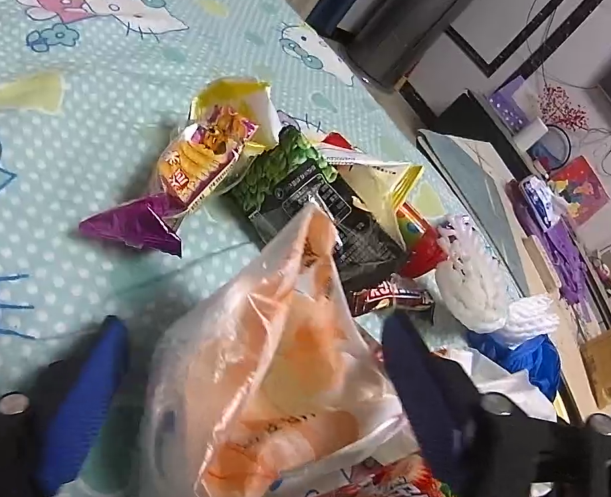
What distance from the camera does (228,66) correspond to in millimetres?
251

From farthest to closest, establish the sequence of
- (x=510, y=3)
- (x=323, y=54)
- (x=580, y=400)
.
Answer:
(x=510, y=3) > (x=580, y=400) > (x=323, y=54)

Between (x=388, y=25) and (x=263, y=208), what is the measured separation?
7.634 feet

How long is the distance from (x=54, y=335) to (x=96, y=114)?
0.335ft

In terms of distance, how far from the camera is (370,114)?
0.349 metres

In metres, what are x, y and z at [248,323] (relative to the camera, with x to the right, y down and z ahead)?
(-0.013, 0.017, 0.091)

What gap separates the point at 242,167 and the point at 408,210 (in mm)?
96

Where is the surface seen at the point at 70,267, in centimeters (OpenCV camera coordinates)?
(-7.5, 0.7, 11.6)

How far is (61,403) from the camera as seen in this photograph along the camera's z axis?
67mm

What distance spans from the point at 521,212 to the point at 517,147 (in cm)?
97.7

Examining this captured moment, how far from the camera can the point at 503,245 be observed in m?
0.857

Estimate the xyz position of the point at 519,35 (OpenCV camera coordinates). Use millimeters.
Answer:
(1302, -1199, 1932)

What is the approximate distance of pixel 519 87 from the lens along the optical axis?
1995 mm

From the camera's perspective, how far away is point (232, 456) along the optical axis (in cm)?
8.4

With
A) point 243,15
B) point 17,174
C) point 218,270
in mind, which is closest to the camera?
point 17,174

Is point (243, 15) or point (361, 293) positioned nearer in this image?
point (361, 293)

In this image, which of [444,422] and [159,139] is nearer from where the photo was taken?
[444,422]

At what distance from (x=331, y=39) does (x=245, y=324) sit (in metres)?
2.517

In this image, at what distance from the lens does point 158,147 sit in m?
0.170

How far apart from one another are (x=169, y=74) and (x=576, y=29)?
2497 millimetres

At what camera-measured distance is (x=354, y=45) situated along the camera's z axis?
224.2 centimetres

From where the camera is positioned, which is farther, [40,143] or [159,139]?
[159,139]

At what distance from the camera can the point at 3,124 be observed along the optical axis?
0.121 meters
